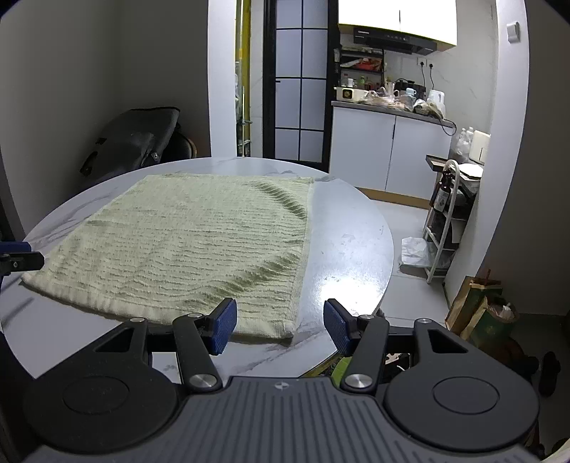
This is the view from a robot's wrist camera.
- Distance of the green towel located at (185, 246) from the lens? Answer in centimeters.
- Approximately 27.1 cm.
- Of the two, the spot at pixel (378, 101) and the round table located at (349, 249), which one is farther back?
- Probably the spot at pixel (378, 101).
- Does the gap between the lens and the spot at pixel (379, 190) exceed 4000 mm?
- no
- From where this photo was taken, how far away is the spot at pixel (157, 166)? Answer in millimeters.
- Somewhere near 554 mm.
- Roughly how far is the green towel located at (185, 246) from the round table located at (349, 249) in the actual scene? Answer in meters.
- Roughly 0.175 m.
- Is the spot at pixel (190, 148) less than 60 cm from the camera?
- no
